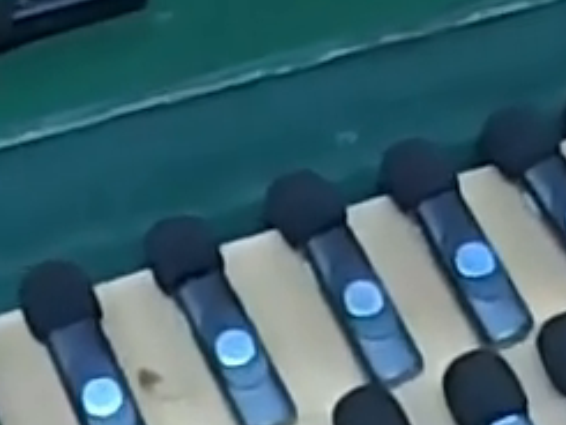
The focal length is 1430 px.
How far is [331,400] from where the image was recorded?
1.239 ft

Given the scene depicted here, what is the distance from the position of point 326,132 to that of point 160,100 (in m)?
0.054

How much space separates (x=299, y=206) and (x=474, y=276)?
0.052m

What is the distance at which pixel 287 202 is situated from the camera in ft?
1.316

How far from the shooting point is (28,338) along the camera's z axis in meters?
0.378

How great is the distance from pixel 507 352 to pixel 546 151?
2.47 inches

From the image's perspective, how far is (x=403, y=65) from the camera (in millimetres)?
451

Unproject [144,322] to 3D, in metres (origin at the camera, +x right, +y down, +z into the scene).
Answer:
(-0.037, 0.030, 0.388)

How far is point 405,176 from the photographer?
41.0cm

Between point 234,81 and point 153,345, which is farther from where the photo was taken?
point 234,81

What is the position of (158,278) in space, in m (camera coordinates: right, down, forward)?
(-0.034, 0.018, 0.391)

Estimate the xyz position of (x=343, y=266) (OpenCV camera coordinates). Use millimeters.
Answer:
(16, 15, 394)

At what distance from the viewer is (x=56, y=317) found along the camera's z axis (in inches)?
14.92

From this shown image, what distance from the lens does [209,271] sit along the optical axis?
1.282 ft

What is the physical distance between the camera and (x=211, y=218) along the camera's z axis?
1.313ft

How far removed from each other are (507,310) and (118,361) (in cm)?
10.6

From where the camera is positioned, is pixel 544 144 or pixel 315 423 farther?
pixel 544 144

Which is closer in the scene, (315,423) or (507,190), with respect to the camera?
(315,423)

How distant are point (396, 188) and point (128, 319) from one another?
3.36 inches

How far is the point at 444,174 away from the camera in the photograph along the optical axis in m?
0.409

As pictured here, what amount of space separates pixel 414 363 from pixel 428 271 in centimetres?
3.3
